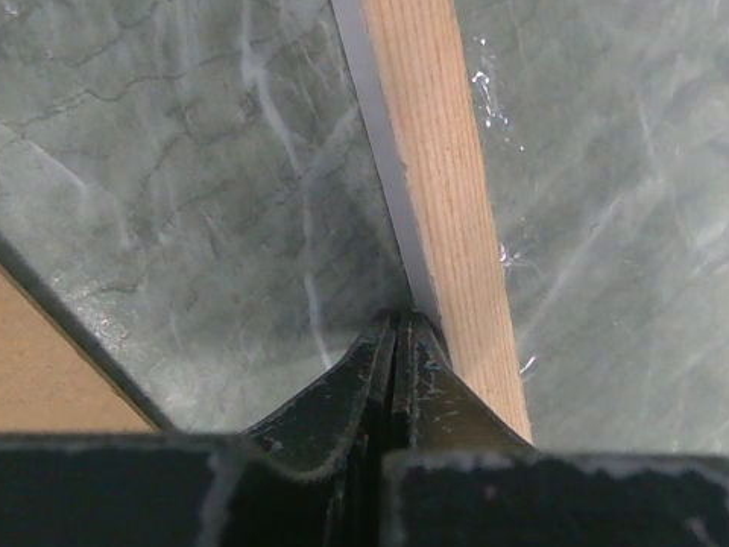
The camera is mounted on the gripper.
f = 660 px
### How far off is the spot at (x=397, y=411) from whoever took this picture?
~9.0 cm

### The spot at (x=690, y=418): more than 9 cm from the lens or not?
yes

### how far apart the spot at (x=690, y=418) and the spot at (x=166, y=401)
~16.4 cm

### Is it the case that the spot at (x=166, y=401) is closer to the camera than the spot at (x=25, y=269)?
no

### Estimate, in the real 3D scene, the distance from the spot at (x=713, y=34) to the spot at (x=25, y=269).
~15.1 cm

